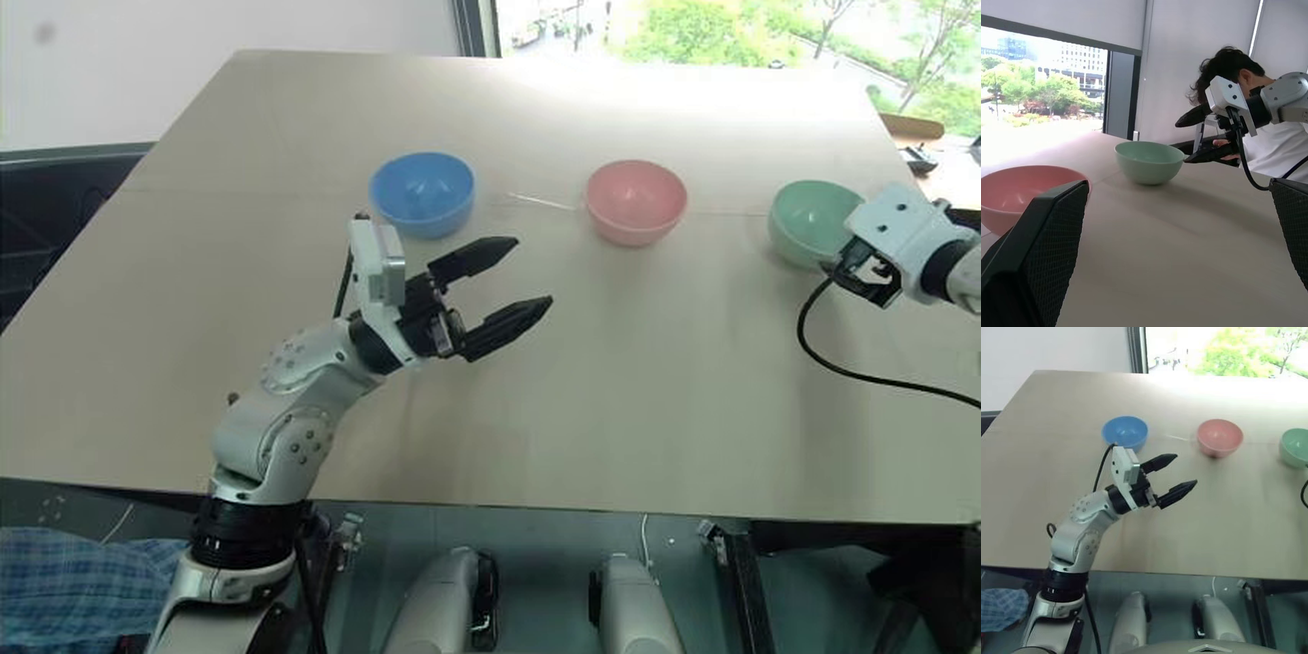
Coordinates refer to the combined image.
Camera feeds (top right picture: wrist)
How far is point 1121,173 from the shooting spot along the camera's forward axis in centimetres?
55.0

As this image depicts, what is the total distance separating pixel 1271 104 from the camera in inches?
13.70

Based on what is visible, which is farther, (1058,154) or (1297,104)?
(1058,154)

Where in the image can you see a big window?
(1019, 82)

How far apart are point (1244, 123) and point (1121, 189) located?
0.790 ft

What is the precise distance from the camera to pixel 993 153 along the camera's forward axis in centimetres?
59.1

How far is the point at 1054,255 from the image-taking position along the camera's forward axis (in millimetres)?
72

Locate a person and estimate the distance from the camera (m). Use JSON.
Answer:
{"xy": [1278, 143], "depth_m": 0.878}

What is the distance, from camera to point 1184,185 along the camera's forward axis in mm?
518

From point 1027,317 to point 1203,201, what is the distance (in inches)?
16.73

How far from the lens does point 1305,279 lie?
3.00 inches

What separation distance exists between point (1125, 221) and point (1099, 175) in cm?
17.2

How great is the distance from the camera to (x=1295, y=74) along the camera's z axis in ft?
1.137

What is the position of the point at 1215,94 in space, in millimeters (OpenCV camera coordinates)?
(89, -85, 330)

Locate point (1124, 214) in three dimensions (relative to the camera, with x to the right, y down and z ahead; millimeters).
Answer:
(-29, 75, 401)

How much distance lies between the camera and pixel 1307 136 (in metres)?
0.841

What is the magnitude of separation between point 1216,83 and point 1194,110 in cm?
9.4

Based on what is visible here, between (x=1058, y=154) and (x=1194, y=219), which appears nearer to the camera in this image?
(x=1194, y=219)

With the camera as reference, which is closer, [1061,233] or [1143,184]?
[1061,233]
